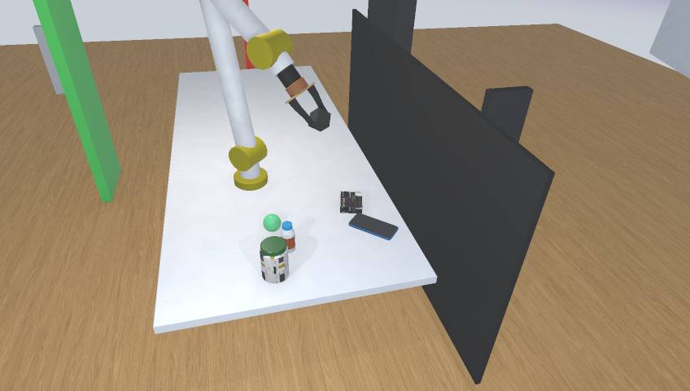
is the camera less than 2 m away from the surface at (297, 85) Answer: Yes.
The cube seen at (320, 119) is how far from the bottle seen at (288, 235)? Measure in m. Answer: 0.36 m.
depth of the bottle seen at (288, 235)
Measure in m. Answer: 1.30 m.
Measure the straight-line distance from the ball seen at (272, 222) to the phone seen at (373, 226). Measure in m. Answer: 0.33 m.
Camera distance of the ball seen at (272, 222)? Measure in m. Answer: 1.38 m.
Along the viewing direction, how far away is the surface at (349, 283)? Measure in m. Answer: 1.24 m.
